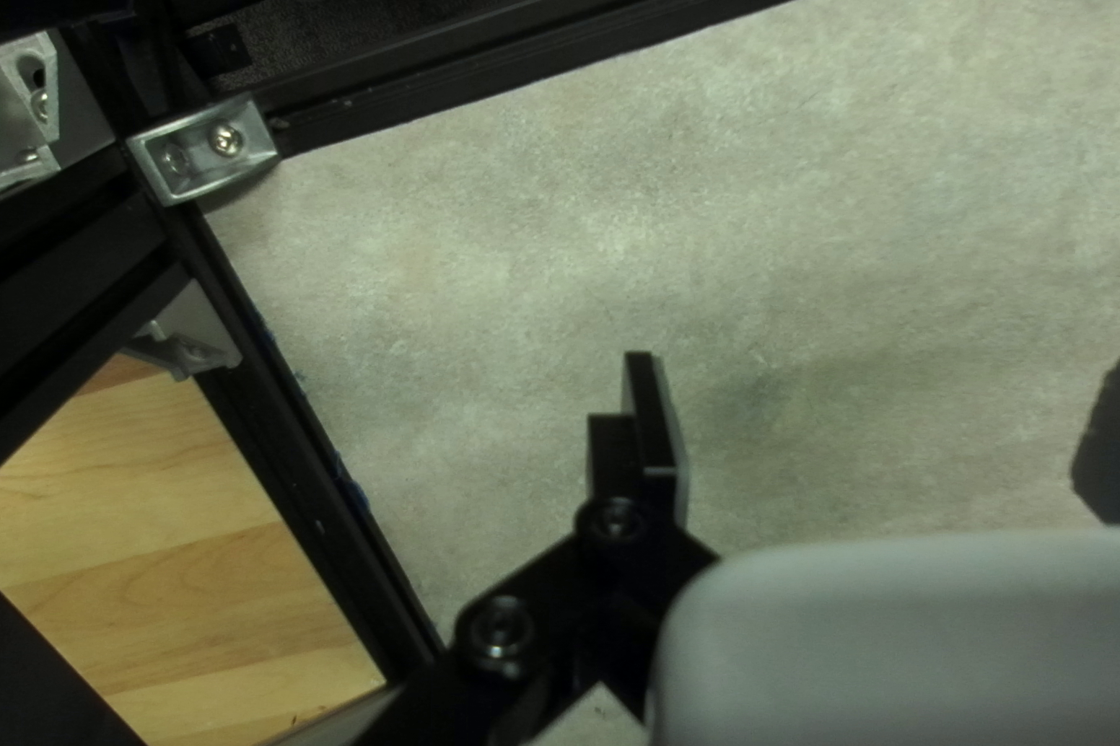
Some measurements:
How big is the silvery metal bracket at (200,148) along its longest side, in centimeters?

3.5

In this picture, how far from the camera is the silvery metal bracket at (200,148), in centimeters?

21.3

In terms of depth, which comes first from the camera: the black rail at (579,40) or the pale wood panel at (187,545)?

black rail

